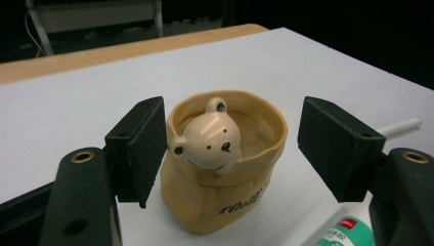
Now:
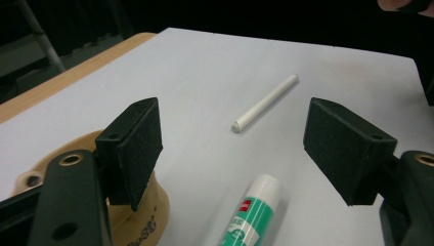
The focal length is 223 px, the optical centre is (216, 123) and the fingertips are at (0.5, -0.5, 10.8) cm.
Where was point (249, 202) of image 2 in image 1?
[353, 222]
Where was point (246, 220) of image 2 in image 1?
[348, 237]
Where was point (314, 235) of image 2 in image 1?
out of view
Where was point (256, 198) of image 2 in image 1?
[361, 221]
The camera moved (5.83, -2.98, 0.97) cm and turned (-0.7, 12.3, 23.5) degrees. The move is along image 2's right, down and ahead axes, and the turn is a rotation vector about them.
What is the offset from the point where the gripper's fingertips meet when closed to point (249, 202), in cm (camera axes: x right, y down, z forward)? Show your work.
Match in image 1: (353, 222)
Lens distortion: small
Without the rotation = (353, 222) rotated by (0.7, -12.3, -23.5) degrees = (318, 162)
Disparity in x = 318 − 249 = 69 px
Pixels from centre = 318 − 216 = 102 px
Depth = (focal length × move right − pixels from centre × move ahead) / disparity = (223 × 5.83 − 102 × 0.97) / 69 = (1300.09 − 98.94) / 69 = 1201.15 / 69 = 17.4 cm
Right of the camera = (x − centre x) × depth / focal length = (249 − 216) × 17.4 / 223 = 2.6 cm
Down from the camera = (y − centre y) × depth / focal length = (202 − 123) × 17.4 / 223 = 6.2 cm
Offset = (right, down, depth) − fingertips = (2.6, 6.2, 17.4) − (0.5, -0.5, 10.8) = (2.1, 6.7, 6.6) cm
Between the fingers? no
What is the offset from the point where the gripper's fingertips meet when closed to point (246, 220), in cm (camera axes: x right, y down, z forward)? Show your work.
Match in image 1: (348, 237)
Lens distortion: small
Without the rotation = (348, 237) rotated by (0.7, -12.3, -23.5) degrees = (319, 176)
Disparity in x = 319 − 246 = 73 px
Pixels from centre = 319 − 216 = 103 px
Depth = (focal length × move right − pixels from centre × move ahead) / disparity = (223 × 5.83 − 103 × 0.97) / 73 = (1300.09 − 99.91) / 73 = 1200.18 / 73 = 16.4 cm
Right of the camera = (x − centre x) × depth / focal length = (246 − 216) × 16.4 / 223 = 2.2 cm
Down from the camera = (y − centre y) × depth / focal length = (220 − 123) × 16.4 / 223 = 7.1 cm
Offset = (right, down, depth) − fingertips = (2.2, 7.1, 16.4) − (0.5, -0.5, 10.8) = (1.7, 7.6, 5.6) cm
Between the fingers? no
